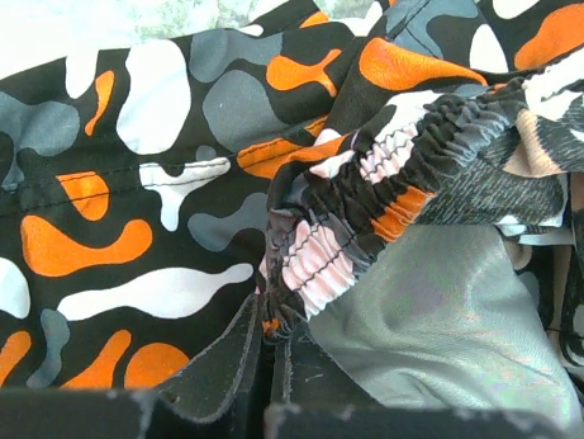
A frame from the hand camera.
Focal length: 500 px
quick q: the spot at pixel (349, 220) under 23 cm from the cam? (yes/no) yes
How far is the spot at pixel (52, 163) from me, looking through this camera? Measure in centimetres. roughly 15.5 cm
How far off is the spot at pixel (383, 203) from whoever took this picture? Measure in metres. roughly 0.097 m
